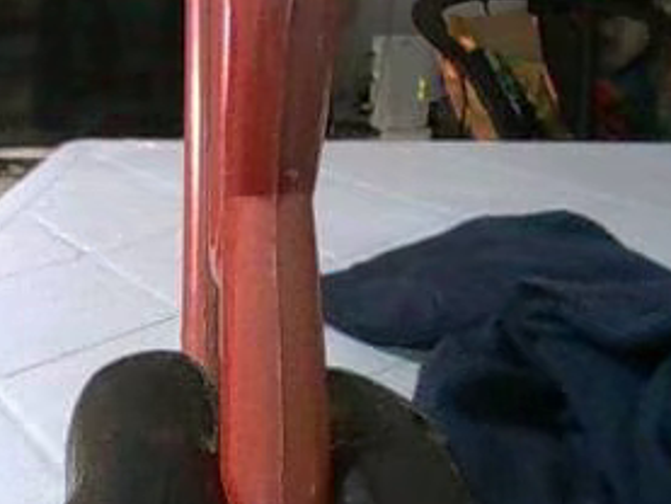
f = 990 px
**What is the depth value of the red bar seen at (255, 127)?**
0.086 meters.

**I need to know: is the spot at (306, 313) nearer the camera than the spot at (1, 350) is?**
Yes.

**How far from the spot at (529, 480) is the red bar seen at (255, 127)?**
0.229 meters.

